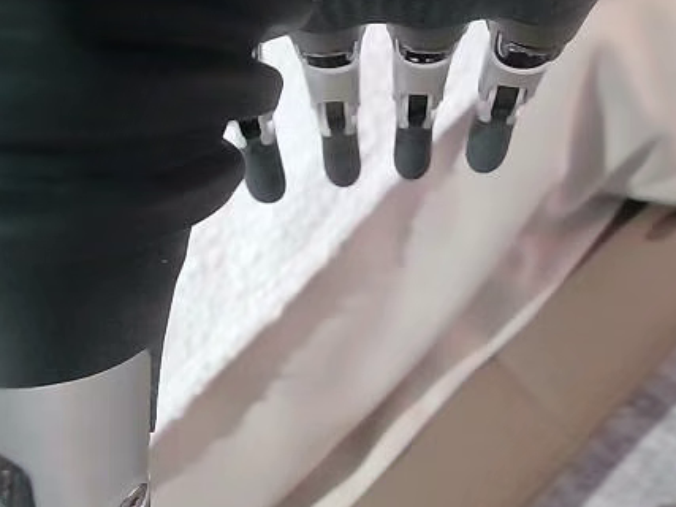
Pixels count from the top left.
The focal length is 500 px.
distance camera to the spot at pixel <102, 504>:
7.5 centimetres
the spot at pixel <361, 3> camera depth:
9.7 centimetres
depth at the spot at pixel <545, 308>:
39.0 centimetres
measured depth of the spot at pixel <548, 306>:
39.0 centimetres
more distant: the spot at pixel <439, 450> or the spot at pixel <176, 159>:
The spot at pixel <439, 450>
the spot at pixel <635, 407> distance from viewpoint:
58.4 centimetres
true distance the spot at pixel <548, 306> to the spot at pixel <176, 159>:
38.0 centimetres
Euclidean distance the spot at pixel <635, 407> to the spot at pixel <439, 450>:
36.3 centimetres
